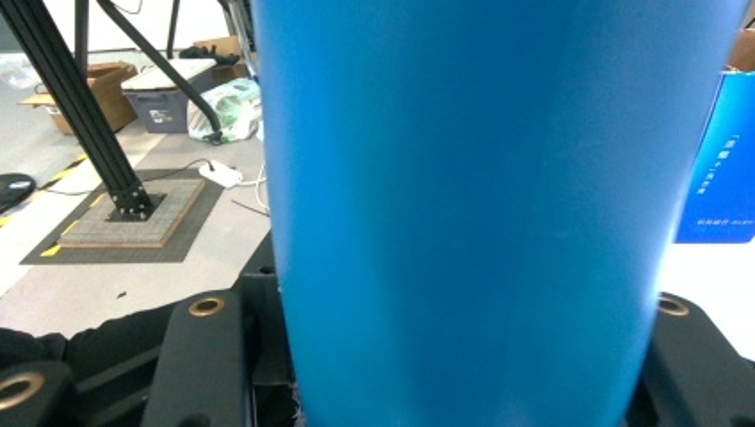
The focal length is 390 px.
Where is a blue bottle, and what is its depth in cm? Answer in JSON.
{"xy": [483, 123], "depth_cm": 3.9}
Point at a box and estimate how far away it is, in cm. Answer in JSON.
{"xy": [109, 75], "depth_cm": 230.7}
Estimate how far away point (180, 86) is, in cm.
191.1
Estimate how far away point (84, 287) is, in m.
1.290
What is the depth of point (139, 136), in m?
2.209
